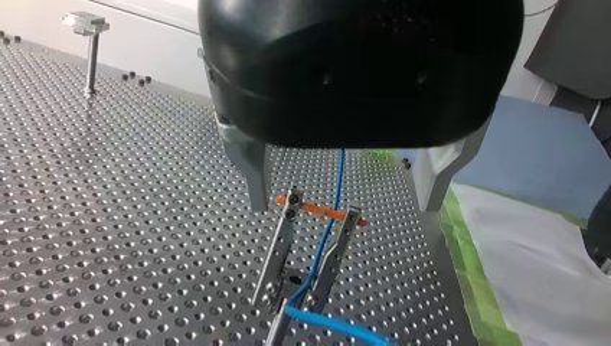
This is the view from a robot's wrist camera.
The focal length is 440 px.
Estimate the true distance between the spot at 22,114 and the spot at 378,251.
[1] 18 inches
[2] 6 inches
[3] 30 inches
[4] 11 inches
[1] 18 inches
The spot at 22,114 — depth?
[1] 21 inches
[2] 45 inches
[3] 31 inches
[1] 21 inches
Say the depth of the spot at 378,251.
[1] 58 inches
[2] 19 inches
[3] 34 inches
[2] 19 inches
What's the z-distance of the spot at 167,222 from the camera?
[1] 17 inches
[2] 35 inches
[1] 17 inches
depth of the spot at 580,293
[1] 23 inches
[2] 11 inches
[1] 23 inches
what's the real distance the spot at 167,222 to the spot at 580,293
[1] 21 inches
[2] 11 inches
[1] 21 inches
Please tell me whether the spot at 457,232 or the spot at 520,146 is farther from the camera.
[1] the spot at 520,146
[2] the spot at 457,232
[1] the spot at 520,146
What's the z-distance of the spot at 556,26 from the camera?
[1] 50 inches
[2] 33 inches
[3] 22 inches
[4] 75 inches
[1] 50 inches
